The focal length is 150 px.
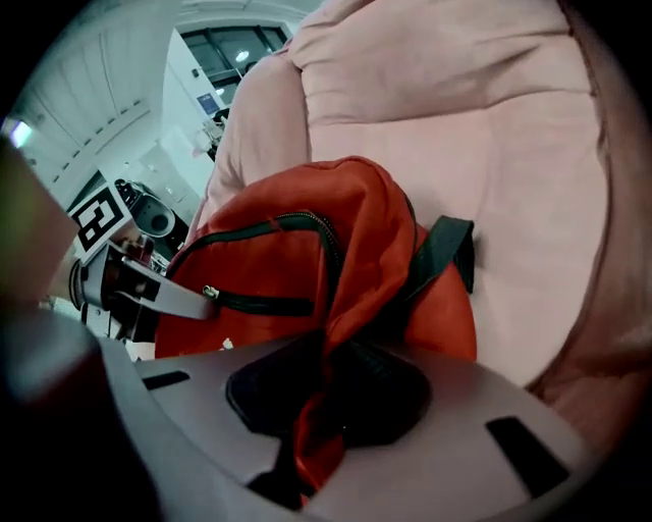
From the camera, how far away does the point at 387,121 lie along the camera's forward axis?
124mm

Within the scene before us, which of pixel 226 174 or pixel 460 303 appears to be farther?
pixel 226 174

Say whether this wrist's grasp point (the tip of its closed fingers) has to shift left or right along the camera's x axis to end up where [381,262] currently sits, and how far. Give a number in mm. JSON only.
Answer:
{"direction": "right", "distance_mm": 44}

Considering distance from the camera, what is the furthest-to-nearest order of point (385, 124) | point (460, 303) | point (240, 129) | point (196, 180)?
point (196, 180), point (240, 129), point (385, 124), point (460, 303)

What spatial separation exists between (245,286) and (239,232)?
5.8cm

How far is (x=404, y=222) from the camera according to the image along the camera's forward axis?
9.8 cm

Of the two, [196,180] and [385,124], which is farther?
[196,180]

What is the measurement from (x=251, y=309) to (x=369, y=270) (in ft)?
0.376

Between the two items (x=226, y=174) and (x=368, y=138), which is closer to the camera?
(x=368, y=138)

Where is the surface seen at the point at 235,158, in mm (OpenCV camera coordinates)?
(-150, -163, 204)

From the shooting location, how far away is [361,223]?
10.2cm

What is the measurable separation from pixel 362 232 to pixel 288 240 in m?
0.065

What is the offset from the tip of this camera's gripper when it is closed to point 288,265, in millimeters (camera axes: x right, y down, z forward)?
(-27, -46, 24)

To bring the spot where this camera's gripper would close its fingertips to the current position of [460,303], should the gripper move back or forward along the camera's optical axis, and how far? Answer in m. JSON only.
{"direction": "back", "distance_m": 0.024}

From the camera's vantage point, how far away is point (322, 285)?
11.7cm

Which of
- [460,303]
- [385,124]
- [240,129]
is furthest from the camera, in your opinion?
[240,129]

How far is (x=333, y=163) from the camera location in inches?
4.48

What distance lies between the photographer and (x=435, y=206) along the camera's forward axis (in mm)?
118

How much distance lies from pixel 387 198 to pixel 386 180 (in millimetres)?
14

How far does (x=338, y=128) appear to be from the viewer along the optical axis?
162 mm

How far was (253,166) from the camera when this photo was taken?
209 mm

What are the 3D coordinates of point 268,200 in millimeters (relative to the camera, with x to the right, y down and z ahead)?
(-54, -52, 130)

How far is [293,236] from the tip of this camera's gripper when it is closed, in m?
0.079

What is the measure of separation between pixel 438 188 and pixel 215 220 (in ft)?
0.774

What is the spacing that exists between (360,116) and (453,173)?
121 mm

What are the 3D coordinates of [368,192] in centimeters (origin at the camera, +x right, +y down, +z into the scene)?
(2.8, -4.5, 9.9)

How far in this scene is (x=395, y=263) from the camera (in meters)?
0.097
